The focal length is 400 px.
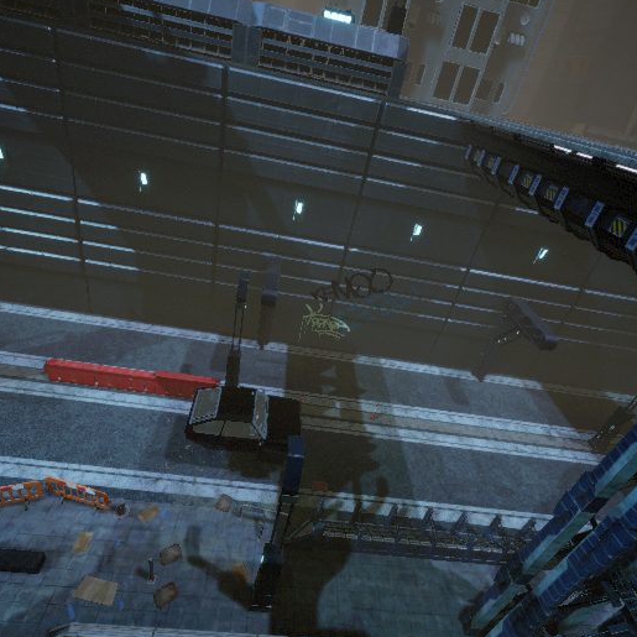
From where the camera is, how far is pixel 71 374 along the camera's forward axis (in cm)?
1572

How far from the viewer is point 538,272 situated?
1952 cm

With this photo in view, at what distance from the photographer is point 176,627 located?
988cm

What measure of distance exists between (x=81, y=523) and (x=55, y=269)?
479 inches

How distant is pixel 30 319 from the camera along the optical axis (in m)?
18.7

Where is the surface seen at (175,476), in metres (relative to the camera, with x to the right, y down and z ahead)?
(-4.92, 5.43, 13.37)

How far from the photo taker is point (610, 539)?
7265 millimetres

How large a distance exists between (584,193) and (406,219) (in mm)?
8619

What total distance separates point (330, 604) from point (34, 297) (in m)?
19.0

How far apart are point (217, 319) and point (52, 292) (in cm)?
805

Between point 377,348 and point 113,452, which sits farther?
point 377,348

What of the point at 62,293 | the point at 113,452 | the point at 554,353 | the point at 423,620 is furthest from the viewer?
the point at 554,353

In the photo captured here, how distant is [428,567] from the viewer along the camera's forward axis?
12542 mm

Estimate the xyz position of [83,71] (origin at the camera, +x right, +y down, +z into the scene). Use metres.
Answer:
(-8.59, -9.01, 14.43)

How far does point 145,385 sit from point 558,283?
1995 cm

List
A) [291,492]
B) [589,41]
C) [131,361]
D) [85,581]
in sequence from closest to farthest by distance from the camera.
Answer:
[291,492] < [85,581] < [131,361] < [589,41]

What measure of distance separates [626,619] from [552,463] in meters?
8.87

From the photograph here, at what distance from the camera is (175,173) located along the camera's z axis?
54.4 feet

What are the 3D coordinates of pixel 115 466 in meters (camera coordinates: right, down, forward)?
(-6.90, 5.05, 13.23)

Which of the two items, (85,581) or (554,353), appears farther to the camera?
(554,353)

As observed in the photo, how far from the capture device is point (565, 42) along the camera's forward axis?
42.8 m

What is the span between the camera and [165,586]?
10.6m

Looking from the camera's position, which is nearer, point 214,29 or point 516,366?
point 214,29
